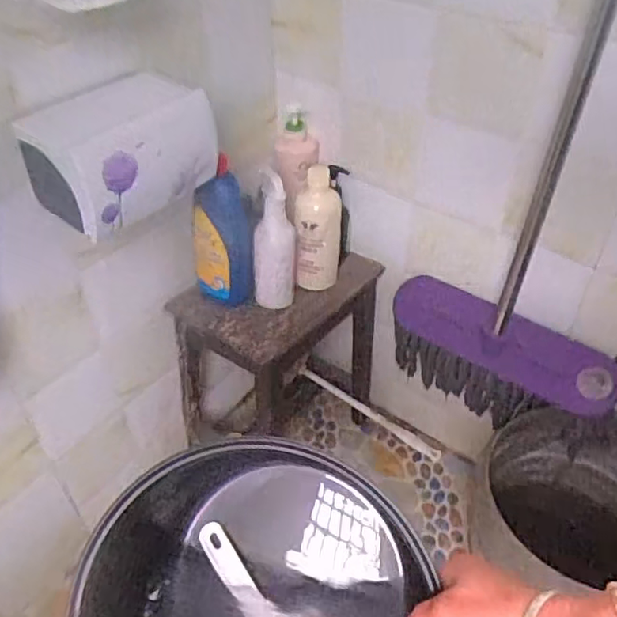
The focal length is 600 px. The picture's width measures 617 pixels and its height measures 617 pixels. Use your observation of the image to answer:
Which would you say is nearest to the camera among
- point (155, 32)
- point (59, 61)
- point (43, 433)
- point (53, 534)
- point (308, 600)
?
point (308, 600)

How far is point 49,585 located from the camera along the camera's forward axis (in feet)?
3.53

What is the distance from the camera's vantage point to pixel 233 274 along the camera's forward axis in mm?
1016

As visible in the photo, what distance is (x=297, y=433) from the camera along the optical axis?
4.283ft

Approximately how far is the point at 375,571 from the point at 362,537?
0.03 m

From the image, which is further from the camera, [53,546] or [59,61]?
[53,546]

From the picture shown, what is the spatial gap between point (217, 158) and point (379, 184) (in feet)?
0.95

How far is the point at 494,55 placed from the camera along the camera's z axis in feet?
2.52

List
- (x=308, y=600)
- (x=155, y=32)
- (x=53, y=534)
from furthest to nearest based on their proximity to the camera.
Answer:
1. (x=53, y=534)
2. (x=155, y=32)
3. (x=308, y=600)

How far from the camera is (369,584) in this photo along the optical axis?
468 millimetres

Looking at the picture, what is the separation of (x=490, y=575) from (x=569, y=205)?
2.014 feet

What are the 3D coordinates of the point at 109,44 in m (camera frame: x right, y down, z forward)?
(-0.244, -0.324, 0.743)

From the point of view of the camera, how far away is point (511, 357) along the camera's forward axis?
3.209 ft

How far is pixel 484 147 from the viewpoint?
893 millimetres

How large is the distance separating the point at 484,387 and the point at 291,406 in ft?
1.47

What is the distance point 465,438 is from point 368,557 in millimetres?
845

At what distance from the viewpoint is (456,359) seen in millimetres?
1072

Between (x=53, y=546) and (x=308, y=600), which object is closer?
(x=308, y=600)

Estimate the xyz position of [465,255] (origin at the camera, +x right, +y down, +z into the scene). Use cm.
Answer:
(26.7, -9.1, 102.7)

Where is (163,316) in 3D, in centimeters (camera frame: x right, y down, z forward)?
(-25.8, 1.5, 107.3)

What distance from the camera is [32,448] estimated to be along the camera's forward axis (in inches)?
36.98

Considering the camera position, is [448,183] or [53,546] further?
[53,546]

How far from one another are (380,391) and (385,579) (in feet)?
2.95
